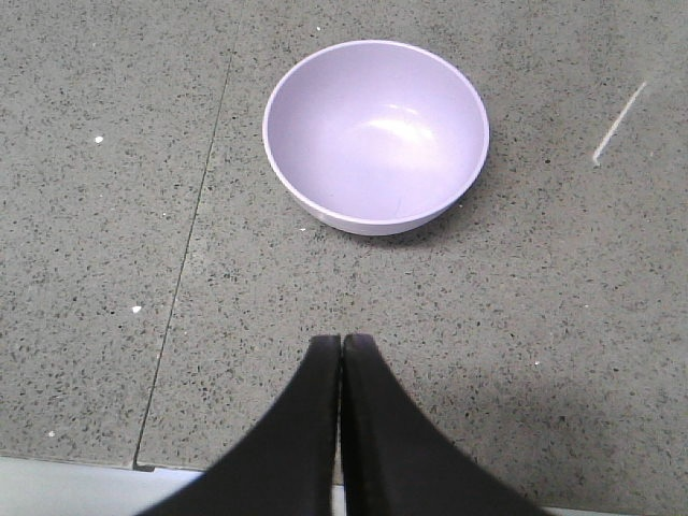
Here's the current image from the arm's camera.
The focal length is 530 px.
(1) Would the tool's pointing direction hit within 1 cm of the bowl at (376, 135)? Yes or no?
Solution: No
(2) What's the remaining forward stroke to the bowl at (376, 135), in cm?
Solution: Roughly 26.3 cm ahead of the tips.
